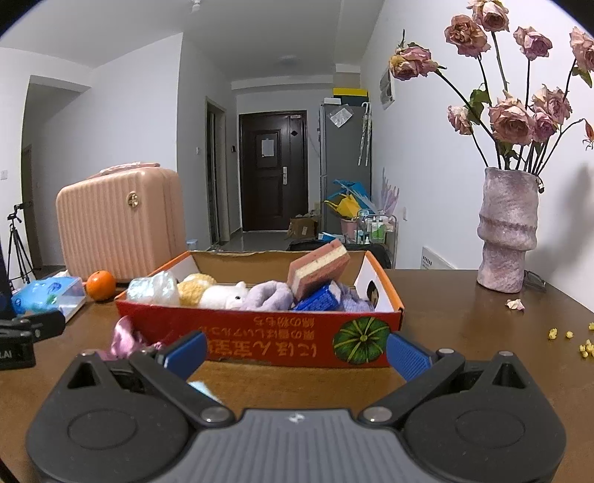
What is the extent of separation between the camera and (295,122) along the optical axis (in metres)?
4.232

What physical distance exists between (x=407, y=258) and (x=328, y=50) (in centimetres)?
294.6

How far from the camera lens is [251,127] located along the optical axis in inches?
168.46

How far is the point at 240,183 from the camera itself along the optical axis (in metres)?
4.607

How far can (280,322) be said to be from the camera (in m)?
0.262

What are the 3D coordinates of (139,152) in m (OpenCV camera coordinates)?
(-1.680, -1.218, 2.388)

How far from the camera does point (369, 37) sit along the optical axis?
2084mm

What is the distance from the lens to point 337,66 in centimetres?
294.9

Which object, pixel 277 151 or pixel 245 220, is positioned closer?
pixel 277 151

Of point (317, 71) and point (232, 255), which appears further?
point (317, 71)

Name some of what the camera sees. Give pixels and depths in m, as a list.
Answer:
- orange cardboard box (260,334): 0.270 m
- blue pack (319,299): 0.308 m
- pink satin scrunchie (124,338): 0.236 m
- pink-and-cream sponge (319,265): 0.320 m

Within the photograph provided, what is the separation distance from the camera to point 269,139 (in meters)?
4.351

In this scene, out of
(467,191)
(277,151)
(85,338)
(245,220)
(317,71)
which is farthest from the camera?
(245,220)

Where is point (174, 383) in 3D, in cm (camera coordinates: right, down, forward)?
(-3.5, 3.2, 6.7)

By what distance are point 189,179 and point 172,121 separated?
27.47 inches

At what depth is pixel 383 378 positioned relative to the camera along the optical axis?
260mm

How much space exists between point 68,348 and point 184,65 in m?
3.115

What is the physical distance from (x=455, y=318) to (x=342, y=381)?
0.221 meters
